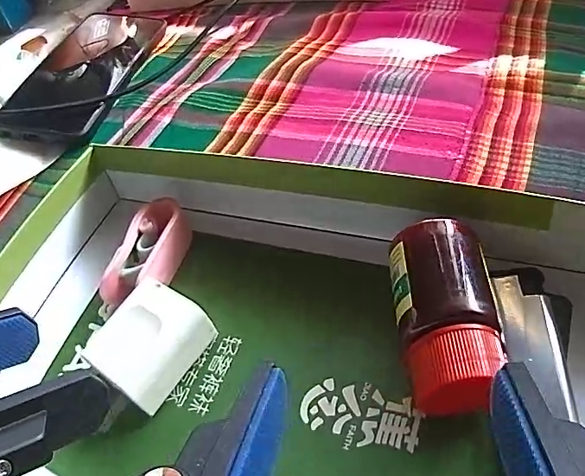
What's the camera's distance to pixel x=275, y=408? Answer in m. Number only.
0.110
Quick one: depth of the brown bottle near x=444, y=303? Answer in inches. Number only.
5.7
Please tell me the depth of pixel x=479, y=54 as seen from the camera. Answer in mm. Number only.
291
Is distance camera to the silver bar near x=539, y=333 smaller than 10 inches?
yes
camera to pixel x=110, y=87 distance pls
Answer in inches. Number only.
13.2
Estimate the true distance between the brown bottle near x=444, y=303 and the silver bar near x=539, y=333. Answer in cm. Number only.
3.6
